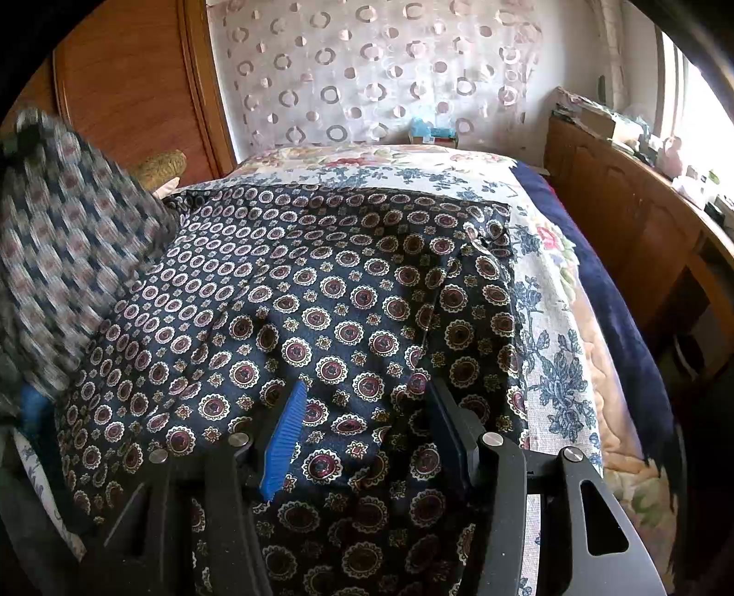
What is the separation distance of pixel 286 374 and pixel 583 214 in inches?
73.14

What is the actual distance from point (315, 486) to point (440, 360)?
9.1 centimetres

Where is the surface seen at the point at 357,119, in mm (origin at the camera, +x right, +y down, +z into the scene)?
(-72, -1329, 1875)

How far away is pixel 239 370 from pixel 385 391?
83mm

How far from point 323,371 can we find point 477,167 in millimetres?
1285

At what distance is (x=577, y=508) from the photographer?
4.2 cm

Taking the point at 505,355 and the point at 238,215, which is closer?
the point at 505,355

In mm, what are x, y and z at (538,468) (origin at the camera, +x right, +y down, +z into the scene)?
(50, 48, 63)

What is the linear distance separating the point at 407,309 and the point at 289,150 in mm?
1585

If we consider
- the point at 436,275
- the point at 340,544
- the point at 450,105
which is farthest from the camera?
the point at 450,105

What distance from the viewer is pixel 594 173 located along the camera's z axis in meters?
1.152

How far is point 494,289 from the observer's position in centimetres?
16.6

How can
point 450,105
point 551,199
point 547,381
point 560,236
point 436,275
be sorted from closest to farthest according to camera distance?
point 547,381, point 436,275, point 560,236, point 551,199, point 450,105

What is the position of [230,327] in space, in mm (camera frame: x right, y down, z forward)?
(-87, 18, 172)

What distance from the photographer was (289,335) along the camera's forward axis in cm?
16.5

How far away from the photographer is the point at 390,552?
81mm

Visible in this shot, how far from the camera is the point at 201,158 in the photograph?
1.150m

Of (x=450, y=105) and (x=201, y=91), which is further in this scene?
(x=450, y=105)

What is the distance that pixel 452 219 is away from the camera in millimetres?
227

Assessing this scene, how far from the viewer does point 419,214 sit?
23.6 cm

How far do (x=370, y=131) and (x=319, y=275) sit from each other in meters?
2.123

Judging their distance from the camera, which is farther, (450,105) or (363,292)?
(450,105)

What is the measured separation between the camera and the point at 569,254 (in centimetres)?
69.3
